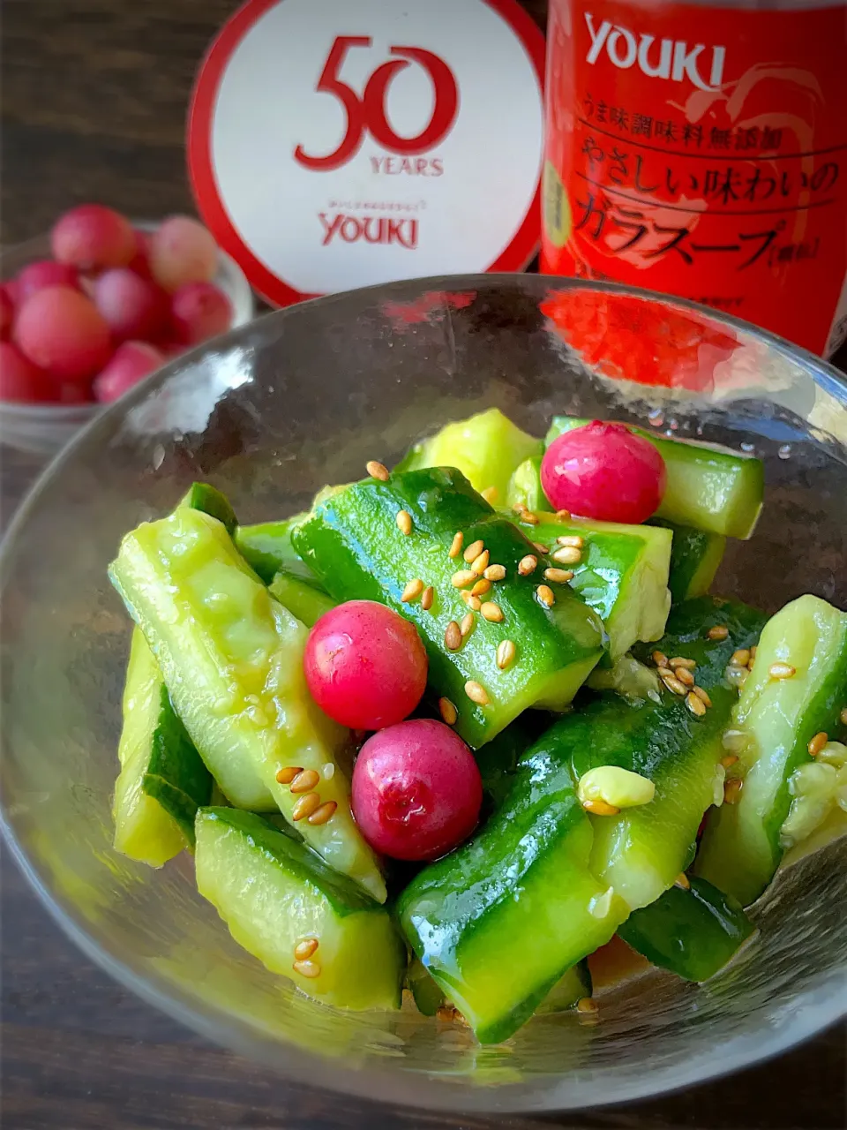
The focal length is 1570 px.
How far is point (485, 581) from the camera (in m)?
0.192
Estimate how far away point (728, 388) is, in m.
0.232
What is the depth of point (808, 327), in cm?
25.0
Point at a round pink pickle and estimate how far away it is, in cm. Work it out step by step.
Location: (416, 790)
Edge pixels: (414, 859), (419, 719)
Apparent size = sqrt((419 - 414)^2 + (859 - 719)^2) = 140 px
Real size ≈ 1.6 cm
Depth = focal length * real size / apparent size = 1570 * 1.6 / 140 = 17.9 cm
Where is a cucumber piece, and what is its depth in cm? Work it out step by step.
Location: (238, 677)
Edge pixels: (150, 524), (381, 900)
Apparent size = sqrt((381 - 150)^2 + (900 - 524)^2) = 441 px
Real size ≈ 5.4 cm
Depth = focal length * real size / apparent size = 1570 * 5.4 / 441 = 19.2 cm
